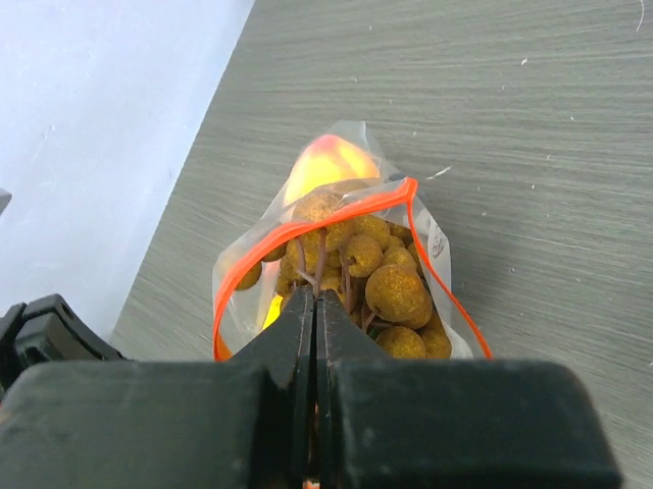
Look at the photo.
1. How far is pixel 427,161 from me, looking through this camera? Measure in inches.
15.3 inches
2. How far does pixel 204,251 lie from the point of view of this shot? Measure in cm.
54.8 centimeters
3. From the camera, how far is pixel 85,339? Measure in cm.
16.6 centimeters
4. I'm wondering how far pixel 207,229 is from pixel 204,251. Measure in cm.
3.1 centimeters
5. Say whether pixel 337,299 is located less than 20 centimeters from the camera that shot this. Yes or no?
Yes
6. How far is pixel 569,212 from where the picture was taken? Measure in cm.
30.3 centimeters
